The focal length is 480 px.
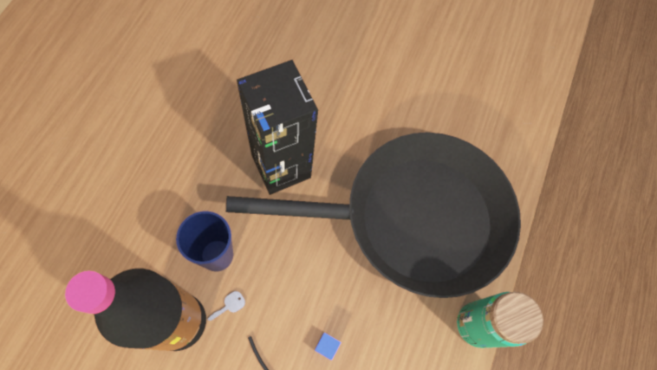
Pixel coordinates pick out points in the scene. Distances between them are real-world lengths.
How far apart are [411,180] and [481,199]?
0.355ft

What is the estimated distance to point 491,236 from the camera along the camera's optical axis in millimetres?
694

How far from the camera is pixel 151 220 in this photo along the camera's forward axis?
67.4 cm

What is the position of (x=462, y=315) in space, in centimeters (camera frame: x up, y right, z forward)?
(-17.4, 17.8, 63.4)

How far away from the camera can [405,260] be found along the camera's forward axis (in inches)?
26.64

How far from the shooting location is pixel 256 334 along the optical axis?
24.84 inches

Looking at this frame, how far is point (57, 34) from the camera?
769mm

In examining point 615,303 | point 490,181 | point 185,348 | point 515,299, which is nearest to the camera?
point 515,299

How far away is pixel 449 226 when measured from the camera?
699 millimetres

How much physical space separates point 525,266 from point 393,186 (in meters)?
0.922

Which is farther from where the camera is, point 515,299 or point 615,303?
point 615,303

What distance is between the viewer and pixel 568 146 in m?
1.604

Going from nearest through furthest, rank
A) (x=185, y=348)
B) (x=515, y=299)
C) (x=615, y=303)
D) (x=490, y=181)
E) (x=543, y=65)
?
(x=515, y=299)
(x=185, y=348)
(x=490, y=181)
(x=543, y=65)
(x=615, y=303)

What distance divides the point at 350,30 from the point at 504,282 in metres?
0.471

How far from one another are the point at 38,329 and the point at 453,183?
2.008ft

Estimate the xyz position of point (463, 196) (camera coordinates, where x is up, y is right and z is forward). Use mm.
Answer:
(-17, 202, 717)

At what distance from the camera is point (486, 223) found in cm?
70.5

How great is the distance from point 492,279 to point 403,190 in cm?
17.7

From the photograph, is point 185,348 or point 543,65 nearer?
point 185,348

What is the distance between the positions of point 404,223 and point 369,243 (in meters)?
0.062

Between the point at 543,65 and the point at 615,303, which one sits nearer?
the point at 543,65

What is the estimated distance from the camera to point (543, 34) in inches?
32.96

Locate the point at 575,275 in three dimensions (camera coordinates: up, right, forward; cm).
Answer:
(-27.3, 74.7, 145.2)
